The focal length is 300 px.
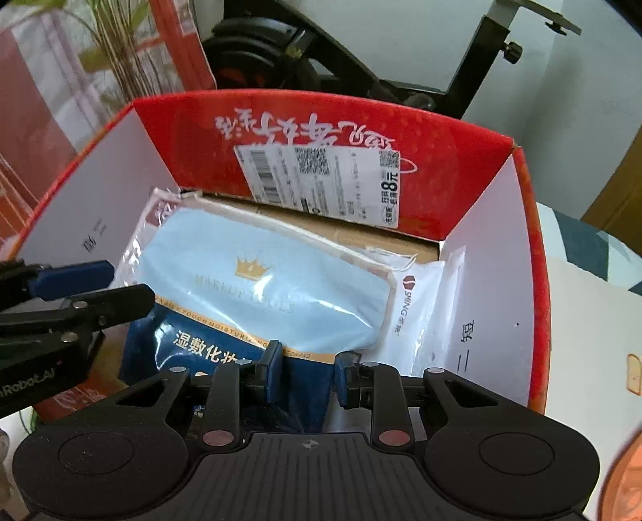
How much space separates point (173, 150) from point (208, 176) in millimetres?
45

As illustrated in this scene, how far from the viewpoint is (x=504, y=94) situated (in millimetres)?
669

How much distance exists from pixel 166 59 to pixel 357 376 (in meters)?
0.69

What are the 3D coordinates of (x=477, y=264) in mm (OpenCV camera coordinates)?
(104, -9, 162)

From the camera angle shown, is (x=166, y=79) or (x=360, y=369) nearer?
(x=360, y=369)

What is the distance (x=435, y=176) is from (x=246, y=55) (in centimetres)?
70.8

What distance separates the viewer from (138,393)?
7.1cm

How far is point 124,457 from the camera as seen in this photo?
0.04 metres

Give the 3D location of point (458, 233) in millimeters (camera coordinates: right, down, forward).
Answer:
(114, -35, 206)

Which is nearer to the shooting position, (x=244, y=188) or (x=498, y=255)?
(x=498, y=255)

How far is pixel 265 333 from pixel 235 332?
1.6 cm

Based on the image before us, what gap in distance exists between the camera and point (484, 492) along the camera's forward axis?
3.6 cm

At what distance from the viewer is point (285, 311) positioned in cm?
15.1

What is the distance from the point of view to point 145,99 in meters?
0.20

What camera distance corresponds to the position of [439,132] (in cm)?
15.4

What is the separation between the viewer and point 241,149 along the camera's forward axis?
8.64 inches

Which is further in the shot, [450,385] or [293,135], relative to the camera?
[293,135]

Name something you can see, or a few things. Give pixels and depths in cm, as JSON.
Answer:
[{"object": "red box", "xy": [534, 281], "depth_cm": 10.1}]
